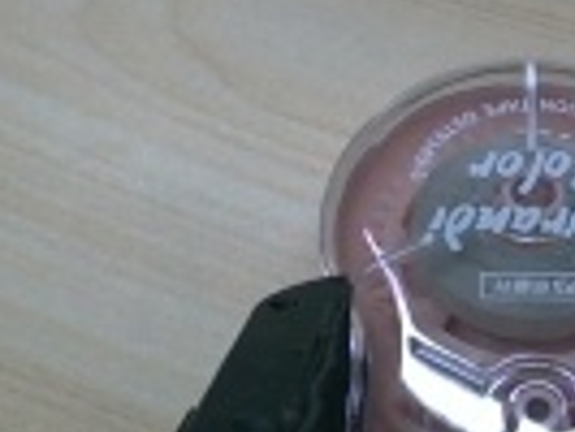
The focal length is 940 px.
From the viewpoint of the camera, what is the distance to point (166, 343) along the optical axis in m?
0.128

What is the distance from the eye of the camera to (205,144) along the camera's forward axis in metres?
0.145

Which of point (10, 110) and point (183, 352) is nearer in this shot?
point (183, 352)

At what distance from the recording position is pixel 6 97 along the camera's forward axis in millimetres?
156

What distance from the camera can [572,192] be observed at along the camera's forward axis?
0.092 meters

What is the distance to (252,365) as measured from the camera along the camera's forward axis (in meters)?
0.080

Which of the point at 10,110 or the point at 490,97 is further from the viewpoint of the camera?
the point at 10,110

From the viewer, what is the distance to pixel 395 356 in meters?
0.091

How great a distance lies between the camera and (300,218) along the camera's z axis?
13.6 cm

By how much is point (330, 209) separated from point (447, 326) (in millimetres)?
21

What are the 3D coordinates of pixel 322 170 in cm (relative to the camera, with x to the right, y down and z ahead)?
(0.6, -0.7, 14.0)

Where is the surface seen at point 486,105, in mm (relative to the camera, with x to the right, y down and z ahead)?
(22, -12, 101)

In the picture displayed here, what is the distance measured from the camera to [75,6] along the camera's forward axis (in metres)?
0.164

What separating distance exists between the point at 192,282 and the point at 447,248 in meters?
0.049

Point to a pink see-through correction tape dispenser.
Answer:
(533, 399)

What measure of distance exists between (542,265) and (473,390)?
0.046ft
